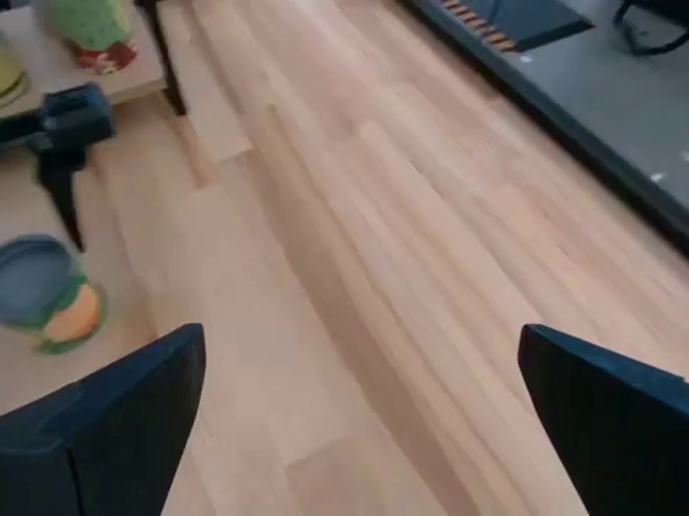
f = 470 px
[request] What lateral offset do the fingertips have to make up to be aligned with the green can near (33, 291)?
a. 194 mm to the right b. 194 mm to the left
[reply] b.
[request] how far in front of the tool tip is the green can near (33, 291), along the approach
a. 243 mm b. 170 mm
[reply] b.
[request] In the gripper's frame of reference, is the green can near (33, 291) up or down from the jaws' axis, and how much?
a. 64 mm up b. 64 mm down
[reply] b.
